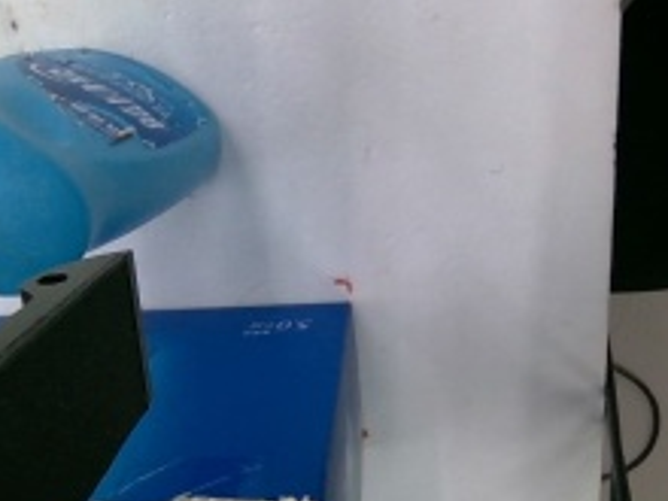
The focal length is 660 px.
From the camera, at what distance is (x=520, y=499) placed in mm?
401

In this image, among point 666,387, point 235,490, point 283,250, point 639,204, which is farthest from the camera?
point 666,387

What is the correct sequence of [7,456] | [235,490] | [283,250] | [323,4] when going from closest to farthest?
[7,456]
[235,490]
[323,4]
[283,250]

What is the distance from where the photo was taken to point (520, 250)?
13.74 inches

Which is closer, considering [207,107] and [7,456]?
[7,456]

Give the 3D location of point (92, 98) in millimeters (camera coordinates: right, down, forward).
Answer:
(-89, -56, 254)

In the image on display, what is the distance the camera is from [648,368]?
1.153 meters

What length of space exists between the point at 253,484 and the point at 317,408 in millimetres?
49

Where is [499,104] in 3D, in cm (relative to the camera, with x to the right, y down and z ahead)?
(8.4, -7.3, 32.7)

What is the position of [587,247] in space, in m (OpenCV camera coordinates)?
(0.137, -0.002, 0.345)

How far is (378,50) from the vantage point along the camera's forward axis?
32.4cm

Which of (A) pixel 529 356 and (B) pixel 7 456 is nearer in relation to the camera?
(B) pixel 7 456

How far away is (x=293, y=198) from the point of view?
351 mm

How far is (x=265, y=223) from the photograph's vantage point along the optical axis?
1.169 ft

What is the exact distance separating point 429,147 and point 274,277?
11.0 cm

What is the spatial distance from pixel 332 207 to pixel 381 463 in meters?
0.162

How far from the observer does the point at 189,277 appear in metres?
0.369

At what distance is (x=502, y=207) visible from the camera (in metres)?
0.342

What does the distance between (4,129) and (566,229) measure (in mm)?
264

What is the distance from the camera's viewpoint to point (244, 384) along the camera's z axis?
0.940 ft

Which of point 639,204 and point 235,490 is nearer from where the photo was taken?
point 235,490

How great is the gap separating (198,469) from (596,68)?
25.7 centimetres

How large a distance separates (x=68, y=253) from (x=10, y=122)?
40mm
